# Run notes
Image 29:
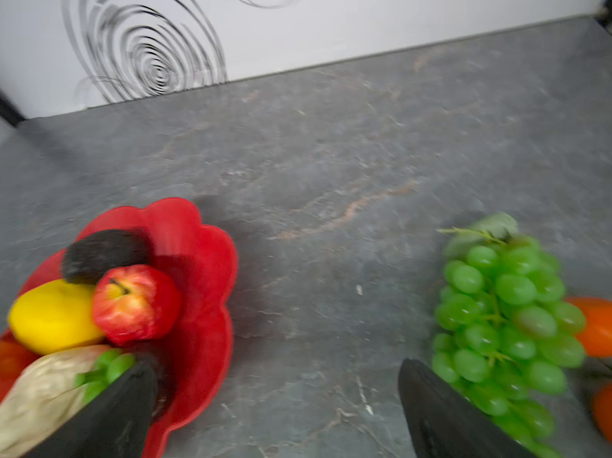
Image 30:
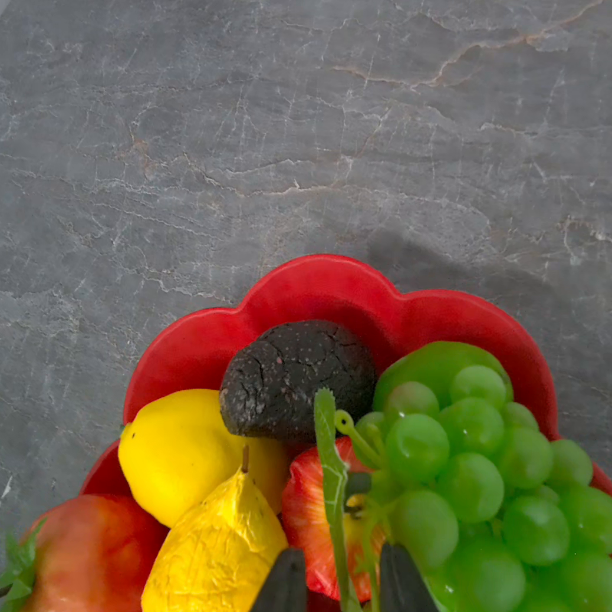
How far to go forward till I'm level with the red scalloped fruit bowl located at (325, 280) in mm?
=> 138 mm
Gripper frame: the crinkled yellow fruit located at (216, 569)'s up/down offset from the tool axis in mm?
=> Down 38 mm
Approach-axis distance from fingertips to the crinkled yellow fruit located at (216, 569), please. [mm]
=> 26 mm
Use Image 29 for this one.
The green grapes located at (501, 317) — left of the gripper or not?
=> Nope
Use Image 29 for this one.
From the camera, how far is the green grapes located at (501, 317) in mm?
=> 166 mm
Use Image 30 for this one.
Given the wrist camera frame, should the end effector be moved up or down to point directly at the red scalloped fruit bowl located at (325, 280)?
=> Up
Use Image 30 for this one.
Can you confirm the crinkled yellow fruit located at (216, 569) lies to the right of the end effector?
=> Nope
